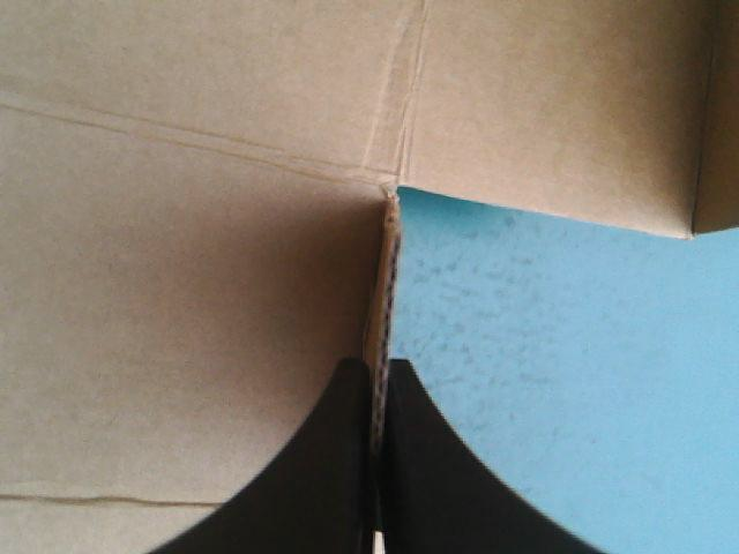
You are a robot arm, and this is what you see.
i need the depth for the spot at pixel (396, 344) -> 22.6 centimeters
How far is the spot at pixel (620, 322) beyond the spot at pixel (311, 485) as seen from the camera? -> 19.8 centimeters
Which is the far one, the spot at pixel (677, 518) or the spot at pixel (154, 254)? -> the spot at pixel (677, 518)
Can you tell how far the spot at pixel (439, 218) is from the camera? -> 22.8 centimeters
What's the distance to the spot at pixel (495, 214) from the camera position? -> 23.9 centimeters
